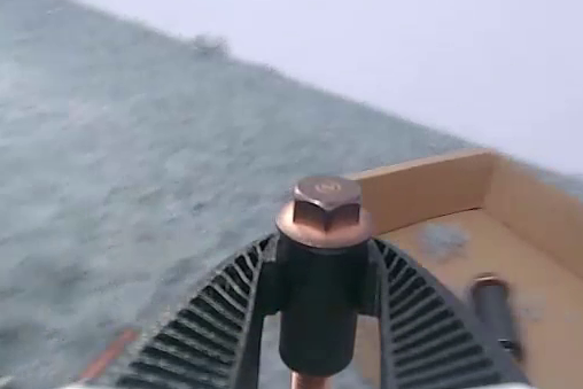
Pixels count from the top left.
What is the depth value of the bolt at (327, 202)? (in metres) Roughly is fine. It's about 0.11 meters away.
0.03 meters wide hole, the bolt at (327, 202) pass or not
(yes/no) yes
